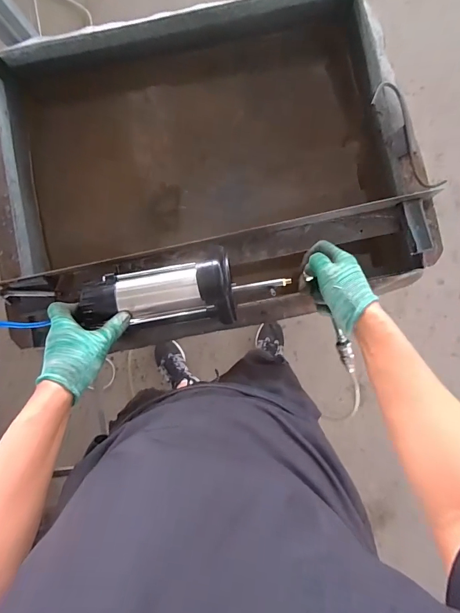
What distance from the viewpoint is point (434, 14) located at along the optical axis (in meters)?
1.42

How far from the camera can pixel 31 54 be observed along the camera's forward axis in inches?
24.53

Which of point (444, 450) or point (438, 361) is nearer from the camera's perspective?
point (444, 450)

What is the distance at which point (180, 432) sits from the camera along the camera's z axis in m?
0.38

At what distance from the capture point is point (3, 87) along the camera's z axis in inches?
25.52

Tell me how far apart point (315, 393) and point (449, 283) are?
68.6 centimetres

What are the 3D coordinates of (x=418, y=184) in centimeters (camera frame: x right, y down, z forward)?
(32.7, -21.5, 58.7)

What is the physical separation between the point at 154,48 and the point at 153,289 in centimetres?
49.1

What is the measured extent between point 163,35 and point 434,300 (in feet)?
4.26

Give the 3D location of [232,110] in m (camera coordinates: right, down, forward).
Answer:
(0.006, -0.444, 0.750)

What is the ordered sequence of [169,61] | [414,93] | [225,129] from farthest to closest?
[414,93] > [225,129] > [169,61]

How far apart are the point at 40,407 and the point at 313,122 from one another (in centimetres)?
76.3

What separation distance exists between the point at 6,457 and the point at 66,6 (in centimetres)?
181.9

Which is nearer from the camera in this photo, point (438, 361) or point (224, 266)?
point (224, 266)

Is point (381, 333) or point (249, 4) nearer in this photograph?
point (381, 333)

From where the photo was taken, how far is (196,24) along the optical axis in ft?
2.07

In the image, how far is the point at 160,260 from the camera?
0.61 meters

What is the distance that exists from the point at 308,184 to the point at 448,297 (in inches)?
35.89

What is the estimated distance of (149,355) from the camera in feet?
4.78

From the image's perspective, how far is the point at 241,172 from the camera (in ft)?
2.62

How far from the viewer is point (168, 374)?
1.40 meters

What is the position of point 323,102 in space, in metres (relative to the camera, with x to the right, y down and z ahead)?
(0.209, -0.458, 0.743)

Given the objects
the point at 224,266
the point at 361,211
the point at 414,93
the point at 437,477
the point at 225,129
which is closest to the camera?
the point at 437,477
